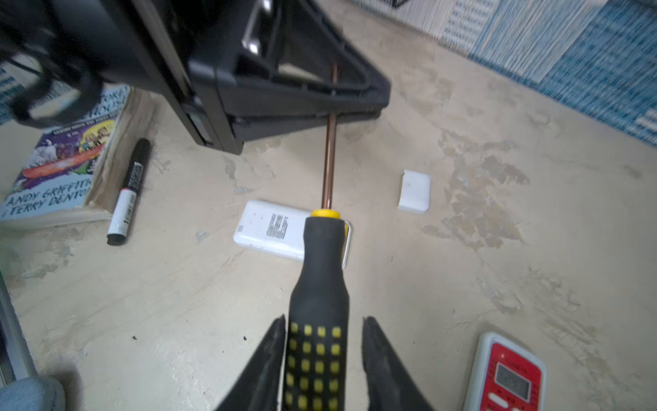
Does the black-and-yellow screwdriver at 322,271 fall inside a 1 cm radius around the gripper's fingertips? No
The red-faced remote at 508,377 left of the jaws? No
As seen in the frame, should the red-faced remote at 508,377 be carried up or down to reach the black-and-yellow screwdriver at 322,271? up
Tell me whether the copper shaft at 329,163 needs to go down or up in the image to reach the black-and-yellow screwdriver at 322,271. down
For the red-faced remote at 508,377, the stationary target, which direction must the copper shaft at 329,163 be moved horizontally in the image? right
